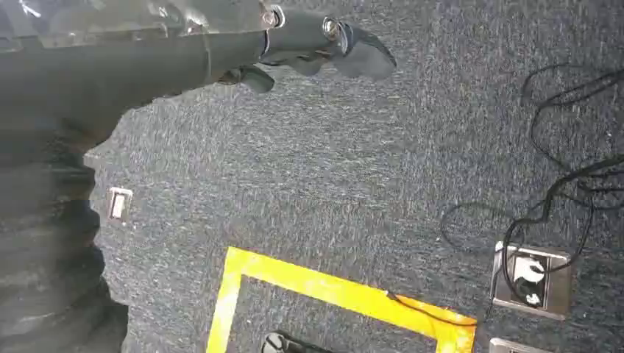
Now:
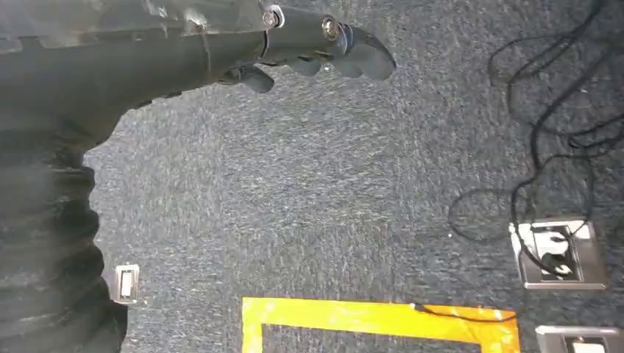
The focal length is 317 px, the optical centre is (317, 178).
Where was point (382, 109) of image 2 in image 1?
[405, 100]
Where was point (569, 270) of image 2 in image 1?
[536, 297]
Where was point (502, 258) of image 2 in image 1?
[480, 271]
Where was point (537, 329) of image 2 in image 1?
[492, 340]
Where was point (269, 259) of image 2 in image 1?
[261, 218]
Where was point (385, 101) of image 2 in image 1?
[410, 92]
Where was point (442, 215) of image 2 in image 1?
[436, 218]
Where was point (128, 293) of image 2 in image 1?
[119, 215]
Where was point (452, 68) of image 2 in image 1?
[487, 76]
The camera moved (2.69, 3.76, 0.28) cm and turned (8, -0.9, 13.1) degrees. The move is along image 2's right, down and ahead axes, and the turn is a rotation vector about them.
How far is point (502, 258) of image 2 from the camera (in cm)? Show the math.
Match in image 1: (480, 271)
Lens distortion: small
Without the rotation = (480, 271) rotated by (-8, 0.9, -13.1) degrees = (517, 279)
Disparity in y = 279 − 258 = 21 px
Pixels from centre = 279 − 178 = 101 px
Depth = (focal length × move down − pixels from centre × move ahead) / disparity = (317 × 3.76 − 101 × 0.28) / 21 = (1191.92 − 28.28) / 21 = 1163.64 / 21 = 55.4 cm
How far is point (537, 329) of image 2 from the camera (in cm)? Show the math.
Match in image 1: (492, 340)
Lens distortion: small
Without the rotation = (492, 340) rotated by (-8, 0.9, -13.1) degrees = (553, 352)
Disparity in y = 352 − 329 = 23 px
Pixels from centre = 352 − 178 = 174 px
Depth = (focal length × move down − pixels from centre × move ahead) / disparity = (317 × 3.76 − 174 × 0.28) / 23 = (1191.92 − 48.72) / 23 = 1143.2 / 23 = 49.7 cm
